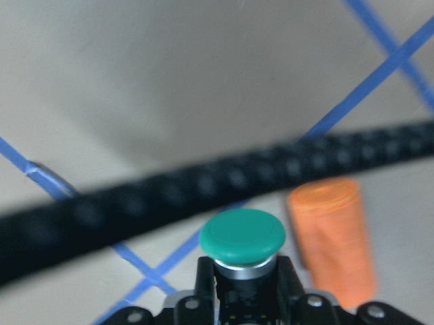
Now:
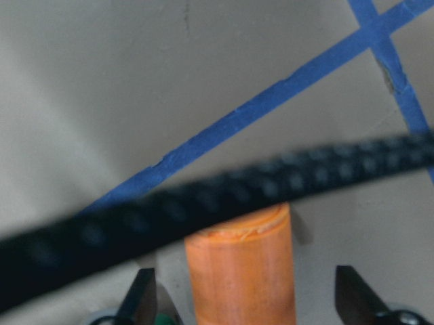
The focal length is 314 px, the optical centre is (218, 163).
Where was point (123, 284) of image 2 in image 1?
hidden
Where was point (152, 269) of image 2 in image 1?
on the gripper
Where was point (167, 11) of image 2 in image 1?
[241, 96]
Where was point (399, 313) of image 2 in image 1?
on the gripper
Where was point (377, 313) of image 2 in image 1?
on the gripper
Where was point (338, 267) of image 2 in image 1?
on the gripper
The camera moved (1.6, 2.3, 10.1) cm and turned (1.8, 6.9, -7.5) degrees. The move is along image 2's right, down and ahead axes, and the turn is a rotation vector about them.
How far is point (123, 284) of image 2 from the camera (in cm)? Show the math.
Same point in image 1: hidden, so can't triangulate
Depth ≈ 16.1 cm
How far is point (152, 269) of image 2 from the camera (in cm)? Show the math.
Same point in image 1: it moves with the camera, so can't triangulate
Depth ≈ 14.6 cm
